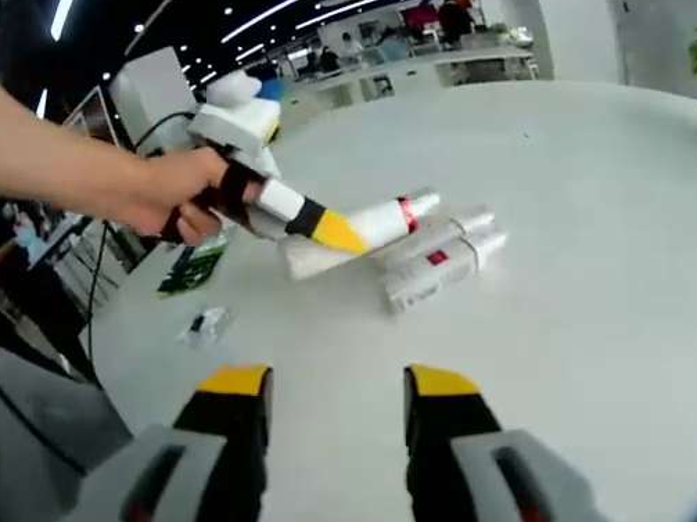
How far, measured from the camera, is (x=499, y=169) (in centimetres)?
34.7

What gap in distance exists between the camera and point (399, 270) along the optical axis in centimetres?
23.4

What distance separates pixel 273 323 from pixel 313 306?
0.042 metres

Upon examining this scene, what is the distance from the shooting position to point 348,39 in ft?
13.738

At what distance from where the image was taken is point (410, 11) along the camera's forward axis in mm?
3192

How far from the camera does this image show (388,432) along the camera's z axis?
0.528 ft

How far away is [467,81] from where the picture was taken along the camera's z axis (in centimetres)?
243.4

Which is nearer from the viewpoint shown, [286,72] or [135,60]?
[135,60]

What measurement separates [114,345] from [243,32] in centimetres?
577.5

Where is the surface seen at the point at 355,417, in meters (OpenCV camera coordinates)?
(0.006, 0.106, 0.176)

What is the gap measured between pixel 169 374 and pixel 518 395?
31.4 centimetres

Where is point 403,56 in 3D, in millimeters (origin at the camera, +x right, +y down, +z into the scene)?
(821, -2847, 3287)

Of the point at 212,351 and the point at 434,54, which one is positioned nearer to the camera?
the point at 212,351

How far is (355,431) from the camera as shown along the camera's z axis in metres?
0.168

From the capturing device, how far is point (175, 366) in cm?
25.7

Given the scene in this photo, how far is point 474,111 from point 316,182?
16.10 inches

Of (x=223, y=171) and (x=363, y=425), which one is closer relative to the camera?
(x=363, y=425)
